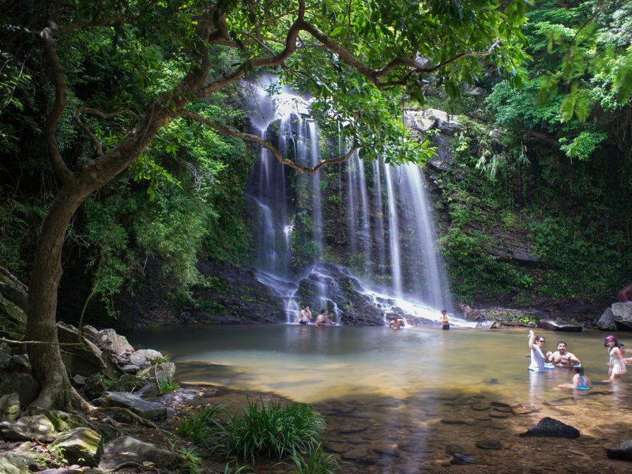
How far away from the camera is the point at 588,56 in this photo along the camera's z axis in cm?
383

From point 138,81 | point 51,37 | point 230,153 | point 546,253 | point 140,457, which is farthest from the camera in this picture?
point 546,253

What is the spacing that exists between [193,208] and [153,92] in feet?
21.4

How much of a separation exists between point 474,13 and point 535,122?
1599cm

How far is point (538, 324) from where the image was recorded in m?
15.4

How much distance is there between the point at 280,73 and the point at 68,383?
160 inches

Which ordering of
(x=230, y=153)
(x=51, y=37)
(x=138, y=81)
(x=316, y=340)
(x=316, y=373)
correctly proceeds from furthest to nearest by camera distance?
(x=230, y=153) → (x=316, y=340) → (x=316, y=373) → (x=138, y=81) → (x=51, y=37)

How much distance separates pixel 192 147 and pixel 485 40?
782 cm

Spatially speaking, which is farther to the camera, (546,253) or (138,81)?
(546,253)

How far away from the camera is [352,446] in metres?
4.59

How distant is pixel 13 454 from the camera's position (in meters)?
3.00

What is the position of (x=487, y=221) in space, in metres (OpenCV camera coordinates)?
(6.95, -0.63, 18.71)

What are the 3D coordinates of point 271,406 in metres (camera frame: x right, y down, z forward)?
(-0.44, 1.68, 4.59)

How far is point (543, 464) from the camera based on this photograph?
419 cm

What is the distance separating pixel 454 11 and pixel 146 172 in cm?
425

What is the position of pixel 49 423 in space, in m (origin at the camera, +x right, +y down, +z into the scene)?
(-2.04, 1.42, 3.56)

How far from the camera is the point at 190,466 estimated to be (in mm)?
3573

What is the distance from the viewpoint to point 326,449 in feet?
14.6

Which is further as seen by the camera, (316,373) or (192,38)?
(316,373)

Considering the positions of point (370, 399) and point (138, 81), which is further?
point (370, 399)

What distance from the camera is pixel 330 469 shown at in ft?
12.9

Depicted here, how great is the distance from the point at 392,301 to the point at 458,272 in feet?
10.7

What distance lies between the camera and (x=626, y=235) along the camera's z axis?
1791cm
